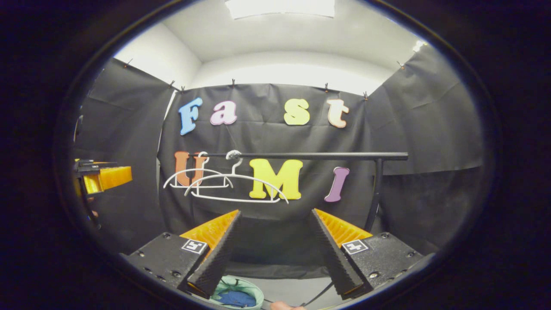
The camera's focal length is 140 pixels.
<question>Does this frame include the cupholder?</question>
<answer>No</answer>
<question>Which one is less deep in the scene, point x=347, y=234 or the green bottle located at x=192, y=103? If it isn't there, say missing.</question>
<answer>missing</answer>
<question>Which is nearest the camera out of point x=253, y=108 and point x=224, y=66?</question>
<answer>Point x=253, y=108</answer>
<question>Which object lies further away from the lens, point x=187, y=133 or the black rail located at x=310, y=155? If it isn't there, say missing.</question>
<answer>Point x=187, y=133</answer>
